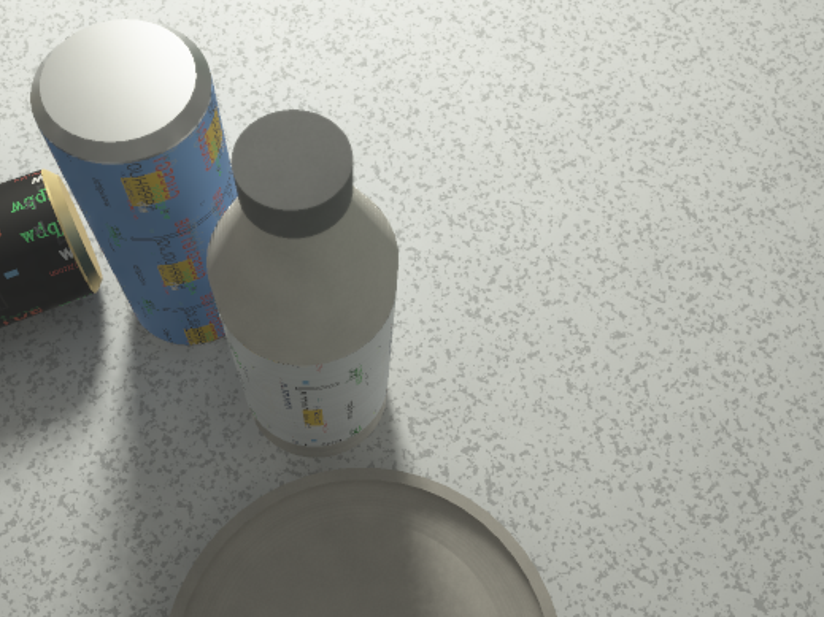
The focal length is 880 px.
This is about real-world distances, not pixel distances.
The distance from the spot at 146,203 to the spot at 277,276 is 6.0 cm.
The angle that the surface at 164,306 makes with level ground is 90 degrees.
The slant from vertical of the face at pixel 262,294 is 26 degrees.
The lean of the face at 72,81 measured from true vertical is 90 degrees.
